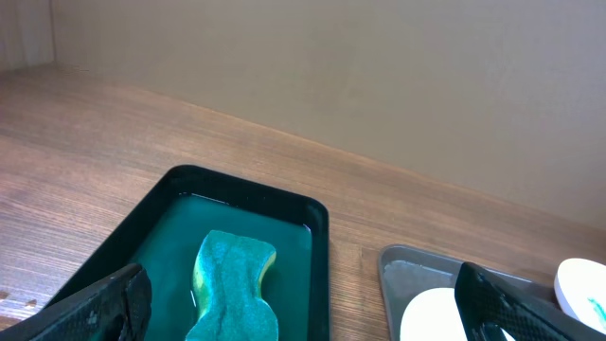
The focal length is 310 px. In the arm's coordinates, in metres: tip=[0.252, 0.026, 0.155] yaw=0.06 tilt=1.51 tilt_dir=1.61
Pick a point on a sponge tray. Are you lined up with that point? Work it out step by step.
Sponge tray: pixel (317, 227)
Spot straight below the gripper: below the picture
Error right in the picture ≈ 0.061 m
Error up in the picture ≈ 0.215 m
Picture right, in the arm's axes = (cos(yaw), sin(yaw)) = (cos(0.06), sin(0.06)) = (0.998, 0.060)
Picture up, in the arm's axes = (-sin(yaw), cos(yaw)) = (-0.060, 0.998)
Move = error right × picture right + error up × picture up = 0.061 × (0.998, 0.060) + 0.215 × (-0.060, 0.998) = (0.048, 0.218) m
Target = tip + move = (0.252, 0.026) + (0.048, 0.218) = (0.300, 0.244) m
Distance to move = √(0.048² + 0.218²) = 0.223 m
Lined up (within 0.02 m)? 0.223 ≥ 0.02, so no
